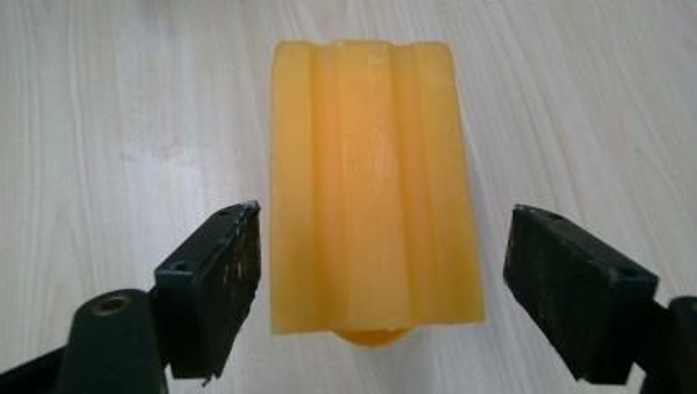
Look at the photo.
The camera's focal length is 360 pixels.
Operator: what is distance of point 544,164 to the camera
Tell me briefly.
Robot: From the lens, point 544,164 is about 22.5 cm away.
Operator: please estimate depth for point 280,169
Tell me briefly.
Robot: Along the camera's viewing axis, point 280,169 is 12.8 cm out.
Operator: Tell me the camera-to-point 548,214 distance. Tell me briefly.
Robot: The range from the camera to point 548,214 is 8.8 cm.
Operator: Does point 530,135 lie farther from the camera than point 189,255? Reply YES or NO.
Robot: YES
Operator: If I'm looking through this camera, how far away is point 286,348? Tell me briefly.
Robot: In camera coordinates, point 286,348 has a depth of 19.2 cm.
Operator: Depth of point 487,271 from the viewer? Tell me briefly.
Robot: The depth of point 487,271 is 20.8 cm.
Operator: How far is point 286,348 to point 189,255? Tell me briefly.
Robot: Measured in 3D, the distance from point 286,348 to point 189,255 is 14.2 cm.
